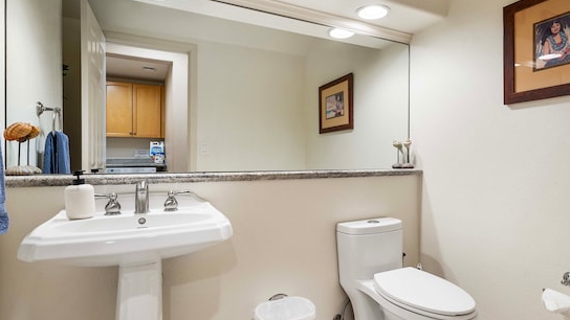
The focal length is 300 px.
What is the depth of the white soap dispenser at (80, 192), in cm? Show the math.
Edge pixels: (77, 170), (80, 219)
Physical size ≈ 17.6 cm
Size in the image = √((80 - 77)² + (219 - 170)²) = 49 px
Distance = focal length · physical size / size in the image = 300 · 17.6 / 49 = 107.8 cm
